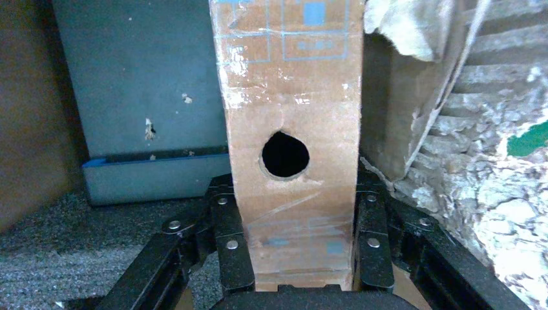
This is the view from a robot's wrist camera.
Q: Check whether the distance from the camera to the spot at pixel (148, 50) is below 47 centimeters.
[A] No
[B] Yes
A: B
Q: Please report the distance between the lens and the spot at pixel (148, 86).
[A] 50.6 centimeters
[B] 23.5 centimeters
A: B
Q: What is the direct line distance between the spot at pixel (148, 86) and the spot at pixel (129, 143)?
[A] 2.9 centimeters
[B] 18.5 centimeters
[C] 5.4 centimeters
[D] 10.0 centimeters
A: C
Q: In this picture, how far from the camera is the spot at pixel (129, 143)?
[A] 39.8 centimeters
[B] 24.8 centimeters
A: B
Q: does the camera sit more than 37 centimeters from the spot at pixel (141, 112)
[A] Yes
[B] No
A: B
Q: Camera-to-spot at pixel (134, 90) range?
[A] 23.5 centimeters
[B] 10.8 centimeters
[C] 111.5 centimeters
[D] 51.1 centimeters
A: A
